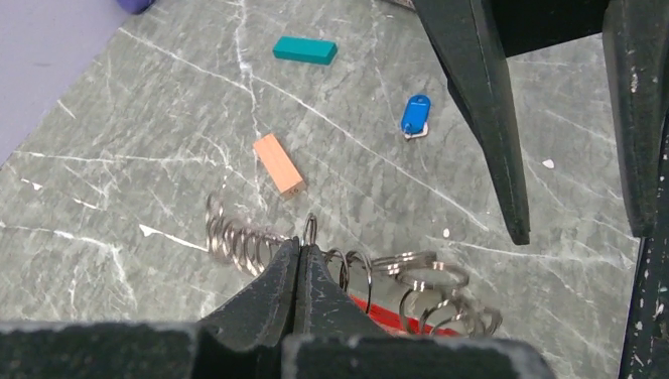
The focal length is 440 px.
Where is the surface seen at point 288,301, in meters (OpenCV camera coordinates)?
(-0.010, 0.024, 0.093)

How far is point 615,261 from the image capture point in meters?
0.321

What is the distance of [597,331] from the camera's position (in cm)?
30.0

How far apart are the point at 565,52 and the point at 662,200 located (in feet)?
0.570

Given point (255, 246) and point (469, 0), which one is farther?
point (255, 246)

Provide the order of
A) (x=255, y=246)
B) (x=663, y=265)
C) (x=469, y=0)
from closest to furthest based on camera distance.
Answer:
(x=469, y=0)
(x=663, y=265)
(x=255, y=246)

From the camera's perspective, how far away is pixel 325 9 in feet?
1.844

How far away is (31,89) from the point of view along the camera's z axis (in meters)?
0.581

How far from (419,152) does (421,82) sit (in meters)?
0.090

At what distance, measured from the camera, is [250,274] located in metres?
0.387

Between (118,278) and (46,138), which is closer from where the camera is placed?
(118,278)

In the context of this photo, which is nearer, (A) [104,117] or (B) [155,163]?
(B) [155,163]

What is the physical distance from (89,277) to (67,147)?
209 millimetres

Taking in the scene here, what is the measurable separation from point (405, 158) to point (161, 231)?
0.835 feet

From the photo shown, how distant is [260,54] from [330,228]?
0.272 meters

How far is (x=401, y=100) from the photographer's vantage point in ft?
1.480

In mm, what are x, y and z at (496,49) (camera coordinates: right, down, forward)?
(46, -39, 125)

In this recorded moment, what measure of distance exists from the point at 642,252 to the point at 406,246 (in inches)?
6.69

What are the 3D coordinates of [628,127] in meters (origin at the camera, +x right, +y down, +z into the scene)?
(0.073, -0.015, 0.110)

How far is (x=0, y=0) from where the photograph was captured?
528 mm

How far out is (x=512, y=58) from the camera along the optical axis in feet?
1.455

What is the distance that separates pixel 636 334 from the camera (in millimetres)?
292

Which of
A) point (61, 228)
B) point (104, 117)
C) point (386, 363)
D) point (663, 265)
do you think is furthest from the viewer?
point (104, 117)
